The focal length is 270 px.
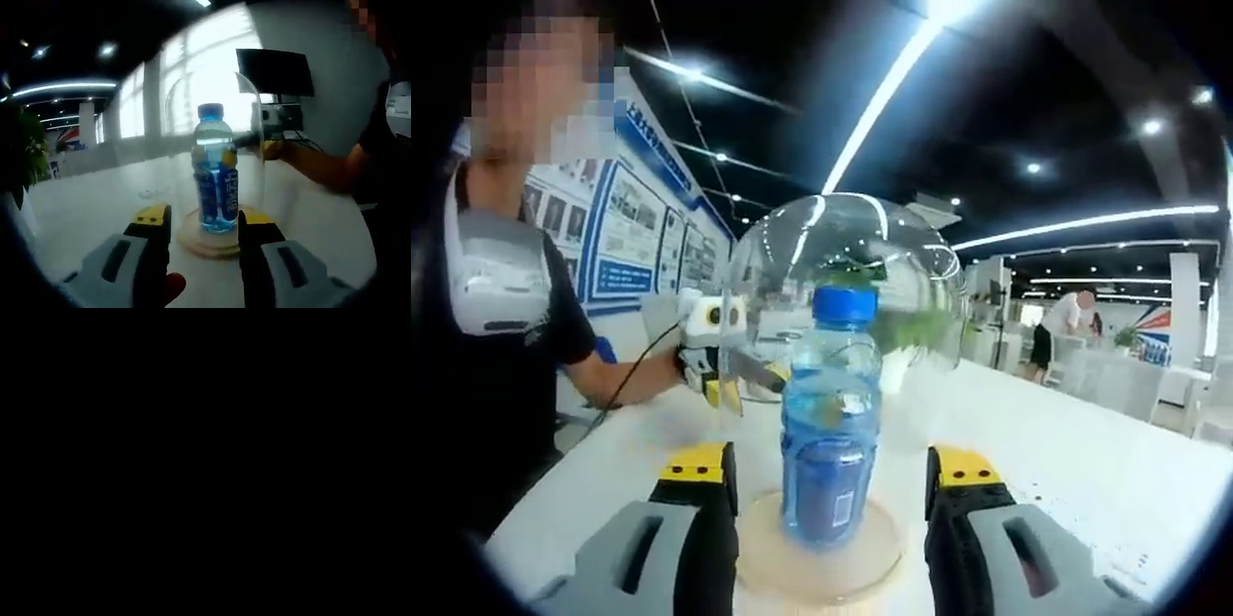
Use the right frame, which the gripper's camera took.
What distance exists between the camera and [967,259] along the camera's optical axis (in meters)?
5.13

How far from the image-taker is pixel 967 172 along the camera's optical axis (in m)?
2.72

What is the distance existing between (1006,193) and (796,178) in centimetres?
303.6

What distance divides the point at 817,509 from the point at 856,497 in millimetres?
28

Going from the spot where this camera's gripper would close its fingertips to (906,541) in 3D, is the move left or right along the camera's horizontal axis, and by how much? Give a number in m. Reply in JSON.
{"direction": "right", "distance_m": 0.056}

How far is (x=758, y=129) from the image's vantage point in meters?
2.59

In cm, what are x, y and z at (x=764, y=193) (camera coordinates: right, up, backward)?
(-117.8, 213.8, -432.4)

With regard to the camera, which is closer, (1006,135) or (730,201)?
(1006,135)

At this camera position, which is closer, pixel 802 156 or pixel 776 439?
pixel 776 439

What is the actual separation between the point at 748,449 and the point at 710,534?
12.76 inches

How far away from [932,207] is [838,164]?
1.57 meters

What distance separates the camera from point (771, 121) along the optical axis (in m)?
2.42

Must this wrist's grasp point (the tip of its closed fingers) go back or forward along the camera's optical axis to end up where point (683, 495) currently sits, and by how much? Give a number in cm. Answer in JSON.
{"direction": "back", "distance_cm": 6.9}

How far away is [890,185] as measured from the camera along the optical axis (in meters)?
3.51

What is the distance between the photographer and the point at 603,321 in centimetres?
163.0

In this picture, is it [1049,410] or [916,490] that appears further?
[1049,410]

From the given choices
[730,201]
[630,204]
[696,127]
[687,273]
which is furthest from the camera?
[730,201]

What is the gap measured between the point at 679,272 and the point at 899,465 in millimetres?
3870

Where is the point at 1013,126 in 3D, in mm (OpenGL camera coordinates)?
(1744, 1825, -1674)

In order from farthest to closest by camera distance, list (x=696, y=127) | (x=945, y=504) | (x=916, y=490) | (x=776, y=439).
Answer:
(x=696, y=127) > (x=776, y=439) > (x=916, y=490) > (x=945, y=504)

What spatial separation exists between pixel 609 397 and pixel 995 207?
4.36m

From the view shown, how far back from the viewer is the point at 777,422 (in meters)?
0.44

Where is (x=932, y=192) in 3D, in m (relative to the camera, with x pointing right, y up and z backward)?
(1.440, 1.761, -3.409)

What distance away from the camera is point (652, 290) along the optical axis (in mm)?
2563

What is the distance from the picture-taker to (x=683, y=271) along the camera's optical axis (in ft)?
11.59

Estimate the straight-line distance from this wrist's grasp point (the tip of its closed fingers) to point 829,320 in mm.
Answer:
66

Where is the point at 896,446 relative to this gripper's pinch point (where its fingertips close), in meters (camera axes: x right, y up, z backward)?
(0.090, -0.152, -0.263)
